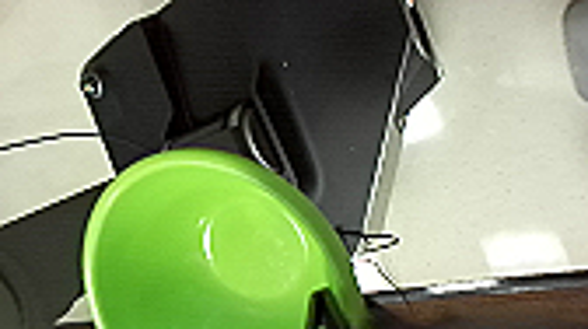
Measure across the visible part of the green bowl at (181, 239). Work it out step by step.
Actual span ~ 11.9 cm
Edges: (85, 239), (337, 239)
Span in the image = 337 - 85 = 252 px
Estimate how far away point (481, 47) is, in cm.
64.3
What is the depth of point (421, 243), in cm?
79.9
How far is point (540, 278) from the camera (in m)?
0.725
